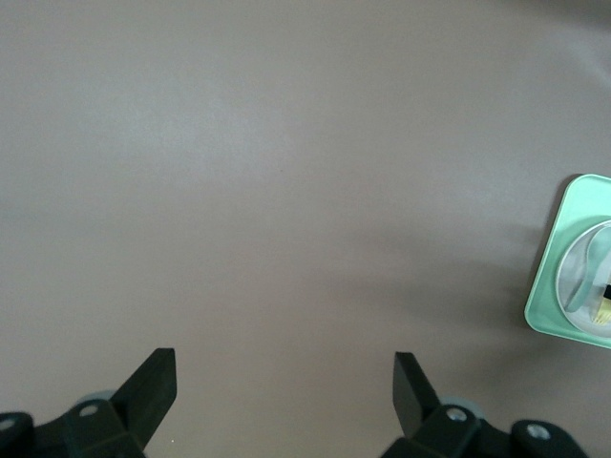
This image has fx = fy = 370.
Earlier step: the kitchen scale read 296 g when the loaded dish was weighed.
(1) distance from the tray at <559, 243> to the spot at pixel <407, 37> in inches? Roughly is fine. Answer in a sentence.
Solution: It's about 16 inches.
(2) How far into the scene is the tray at <559, 243>, counting from the camera in inches? Roughly is fine. Tell me briefly.
Solution: About 23 inches.
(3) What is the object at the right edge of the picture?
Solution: It is a mint green tray with a round, pale dish holding a few items on it.
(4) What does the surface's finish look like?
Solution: Smooth and plain, with a soft sheen
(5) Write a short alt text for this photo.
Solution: A robot gripper's two black fingers reach over a mostly bare grey surface, with a green tray partly in view.
(6) Distance from the spot at pixel <249, 385> to the spot at pixel <438, 199> in inches? Roughly is fine. Tell me briefly.
Solution: Somewhere around 17 inches.
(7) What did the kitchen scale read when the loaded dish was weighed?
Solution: The kitchen scale read 296 g.
